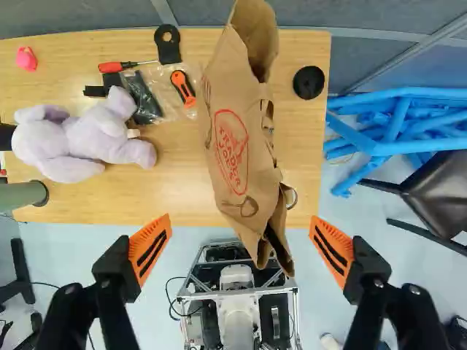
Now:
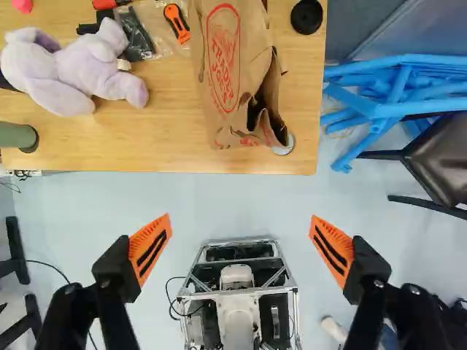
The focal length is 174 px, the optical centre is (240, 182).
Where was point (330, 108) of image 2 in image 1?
[330, 135]
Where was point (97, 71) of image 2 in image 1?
[108, 144]
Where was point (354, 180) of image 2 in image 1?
[354, 205]
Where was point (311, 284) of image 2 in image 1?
[312, 304]
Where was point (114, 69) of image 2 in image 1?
[124, 140]
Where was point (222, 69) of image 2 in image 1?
[229, 152]
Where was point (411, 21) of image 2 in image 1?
[412, 64]
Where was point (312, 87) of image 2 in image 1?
[313, 147]
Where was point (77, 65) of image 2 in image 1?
[88, 141]
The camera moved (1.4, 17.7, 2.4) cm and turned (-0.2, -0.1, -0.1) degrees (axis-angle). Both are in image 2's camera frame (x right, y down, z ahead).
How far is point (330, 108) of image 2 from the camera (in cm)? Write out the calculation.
Same point in image 1: (330, 135)
Lens distortion: small
Corrected for the turn = (330, 135) rotated by (0.2, 0.1, 0.1) degrees = (331, 134)
Shift in y = 134 - 108 = 26 px
Pixels from centre = 134 - 182 = -48 px
Depth = (focal length · move down - pixels from centre · move ahead) / shift = (174 · 17.7 - (-48) · 2.4) / 26 = (3079.8 - (-115.2)) / 26 = 3195 / 26 = 122.9 cm
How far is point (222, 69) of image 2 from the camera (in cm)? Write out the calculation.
Same point in image 1: (229, 152)
Lens distortion: small
Corrected for the turn = (229, 152) rotated by (0.2, 0.1, 0.1) degrees = (229, 151)
Shift in y = 151 - 69 = 82 px
Pixels from centre = 151 - 182 = -31 px
Depth = (focal length · move down - pixels from centre · move ahead) / shift = (174 · 17.7 - (-31) · 2.4) / 82 = (3079.8 - (-74.4)) / 82 = 3154.2 / 82 = 38.5 cm
